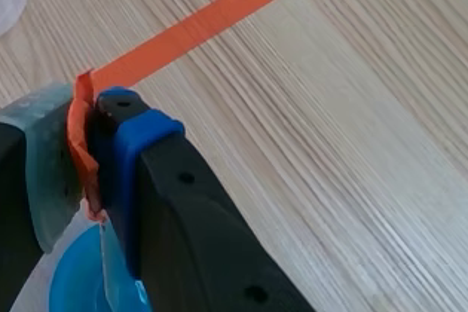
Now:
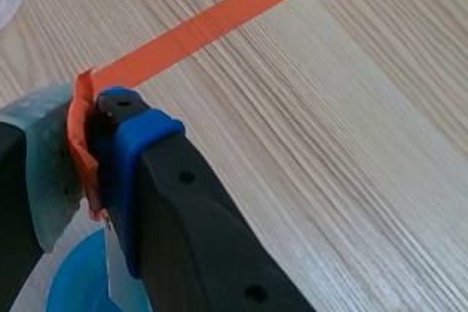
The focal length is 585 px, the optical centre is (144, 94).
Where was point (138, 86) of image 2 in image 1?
[137, 85]
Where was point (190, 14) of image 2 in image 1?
[187, 12]
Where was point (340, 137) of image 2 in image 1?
[327, 132]
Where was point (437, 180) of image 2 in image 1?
[417, 174]
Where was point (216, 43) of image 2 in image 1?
[210, 42]
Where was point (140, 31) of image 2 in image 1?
[139, 30]
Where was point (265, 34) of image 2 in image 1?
[257, 32]
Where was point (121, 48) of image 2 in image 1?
[120, 47]
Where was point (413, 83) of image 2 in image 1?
[399, 80]
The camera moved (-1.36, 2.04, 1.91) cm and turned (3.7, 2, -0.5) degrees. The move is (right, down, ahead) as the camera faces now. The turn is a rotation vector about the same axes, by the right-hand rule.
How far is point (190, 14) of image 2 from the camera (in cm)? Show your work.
Same point in image 1: (187, 12)
Lens distortion: small
Without the rotation = (187, 12) rotated by (-3.7, -2, 0.5) degrees = (167, 51)
Parallax in y = 51 - 14 = 37 px
Pixels from centre = 51 - 94 = -43 px
Depth = (focal length × move down - pixels from centre × move ahead) / parallax = (585 × 2.04 - (-43) × 1.91) / 37 = (1193.4 - (-82.13)) / 37 = 1275.53 / 37 = 34.5 cm
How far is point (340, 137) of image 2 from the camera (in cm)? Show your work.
Same point in image 1: (327, 132)
Lens distortion: small
Without the rotation = (327, 132) rotated by (-3.7, -2, 0.5) degrees = (305, 171)
Parallax in x = 305 - 340 = -35 px
Pixels from centre = 305 - 144 = 161 px
Depth = (focal length × move right - pixels from centre × move ahead) / parallax = (585 × (-1.36) - 161 × 1.91) / (-35) = (-795.6 - 307.51) / (-35) = -1103.11 / (-35) = 31.5 cm
